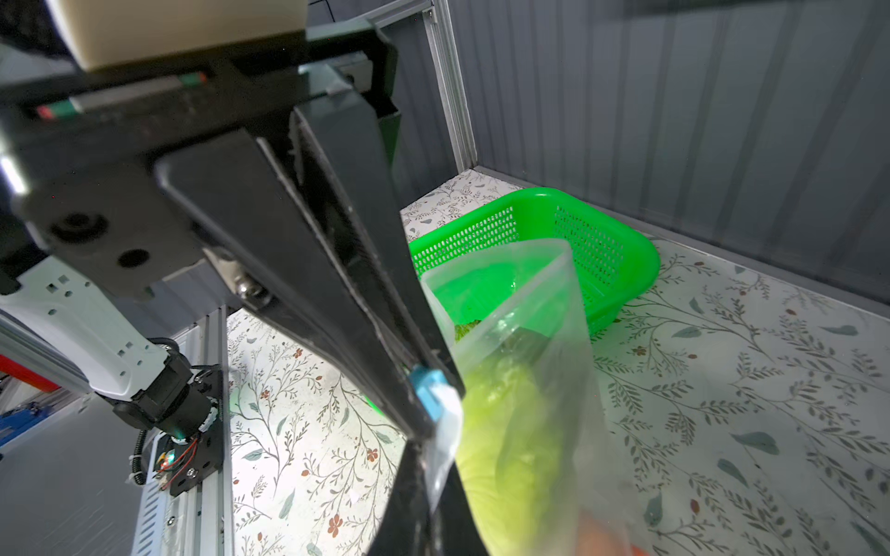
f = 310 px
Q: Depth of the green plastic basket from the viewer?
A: 417 mm
